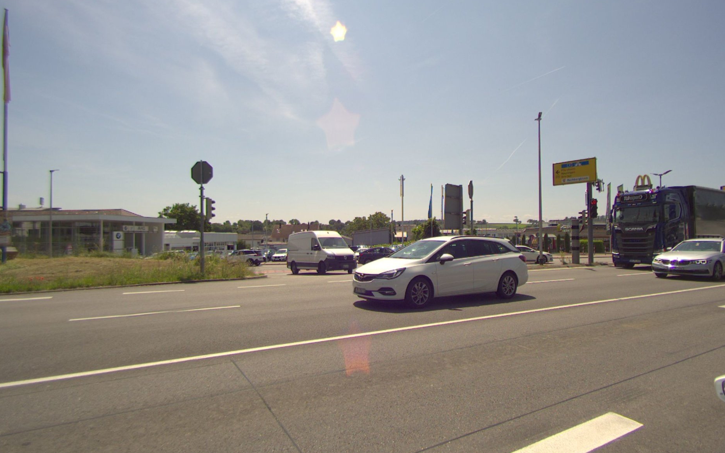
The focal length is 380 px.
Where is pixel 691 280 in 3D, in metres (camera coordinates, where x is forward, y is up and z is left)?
(12.27, -1.67, -10.52)

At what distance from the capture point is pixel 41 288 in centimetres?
1051

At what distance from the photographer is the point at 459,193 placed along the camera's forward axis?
25.6 meters

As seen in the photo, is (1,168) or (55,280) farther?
(1,168)

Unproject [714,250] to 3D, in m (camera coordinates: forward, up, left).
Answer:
(14.05, -0.83, -12.90)

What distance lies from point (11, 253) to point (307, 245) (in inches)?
628

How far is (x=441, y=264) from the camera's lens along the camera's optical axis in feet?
26.9

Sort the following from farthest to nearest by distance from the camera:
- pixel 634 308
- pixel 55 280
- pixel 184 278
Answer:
pixel 184 278
pixel 55 280
pixel 634 308

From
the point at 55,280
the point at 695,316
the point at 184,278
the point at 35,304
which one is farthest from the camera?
the point at 184,278

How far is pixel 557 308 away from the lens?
7.26 metres

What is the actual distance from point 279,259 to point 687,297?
38192 millimetres

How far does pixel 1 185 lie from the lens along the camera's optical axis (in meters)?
17.5

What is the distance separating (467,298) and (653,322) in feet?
11.1

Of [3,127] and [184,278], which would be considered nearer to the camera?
[184,278]

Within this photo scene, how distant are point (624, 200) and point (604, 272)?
22.2 feet

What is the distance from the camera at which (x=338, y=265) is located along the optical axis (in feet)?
69.0

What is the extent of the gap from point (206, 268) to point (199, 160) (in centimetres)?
438

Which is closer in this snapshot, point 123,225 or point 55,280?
point 55,280

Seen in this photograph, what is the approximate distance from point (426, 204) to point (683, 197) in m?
26.3

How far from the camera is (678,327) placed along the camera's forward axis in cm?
595

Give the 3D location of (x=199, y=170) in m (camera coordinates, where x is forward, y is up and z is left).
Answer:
(15.89, 2.22, 6.77)

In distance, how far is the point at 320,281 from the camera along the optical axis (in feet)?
40.4

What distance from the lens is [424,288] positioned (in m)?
8.04
